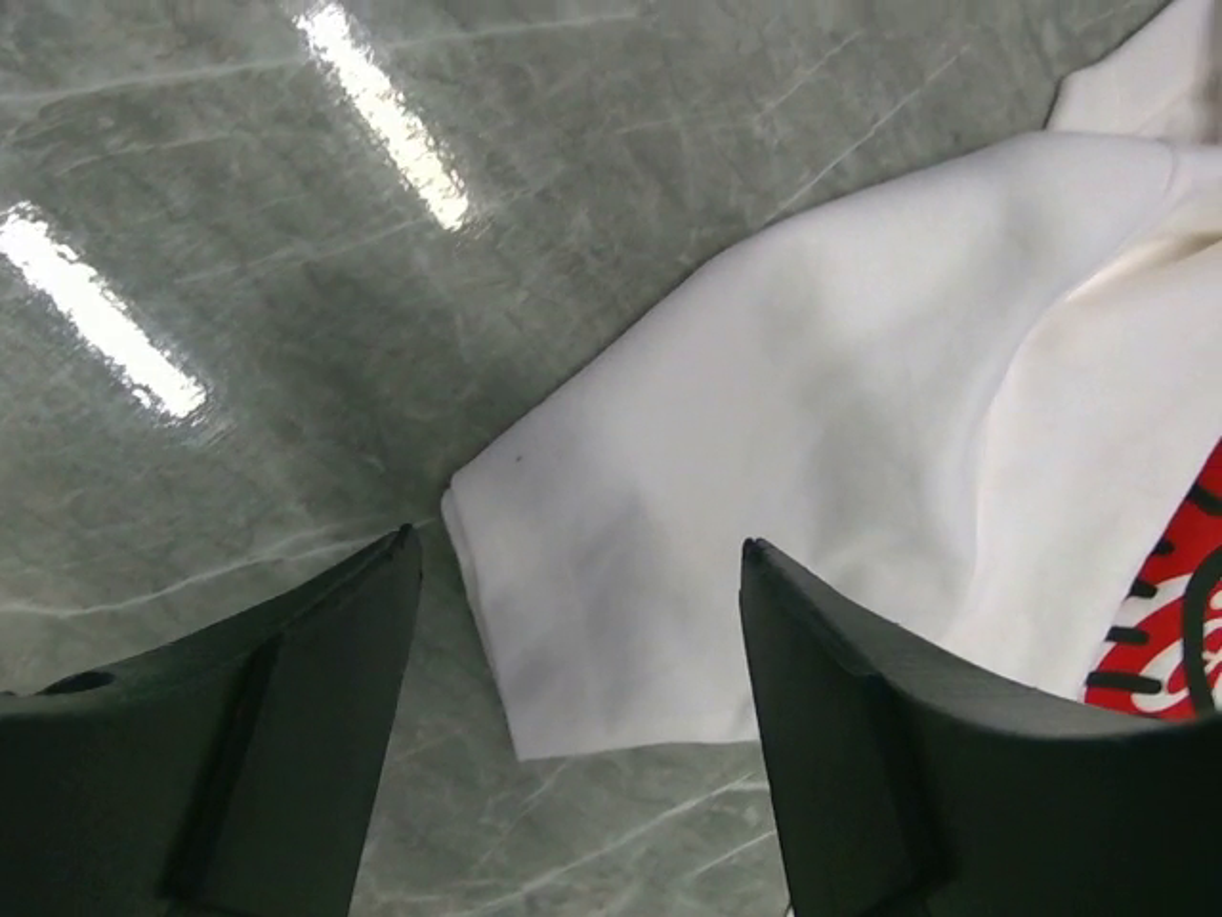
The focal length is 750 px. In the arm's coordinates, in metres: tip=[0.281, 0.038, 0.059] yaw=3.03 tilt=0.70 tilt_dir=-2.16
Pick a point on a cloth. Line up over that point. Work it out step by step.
Cloth: at (944, 386)
Where the gripper would land: (518, 483)
Gap right in the picture ≈ 0.134 m
Gap up in the picture ≈ 0.019 m
Picture right, in the arm's axes = (cos(yaw), sin(yaw)) = (cos(3.03), sin(3.03)) = (-0.994, 0.111)
Picture up, in the arm's axes = (-sin(yaw), cos(yaw)) = (-0.111, -0.994)
Move = gap right × picture right + gap up × picture up = 0.134 × (-0.994, 0.111) + 0.019 × (-0.111, -0.994) = (-0.135, -0.004) m
New position = tip + move = (0.281, 0.038) + (-0.135, -0.004) = (0.146, 0.034) m
Length of the move = √((-0.135)² + (-0.004)²) = 0.135 m
Lined up before moving (within 0.02 m)? 0.135 ≥ 0.02, so no
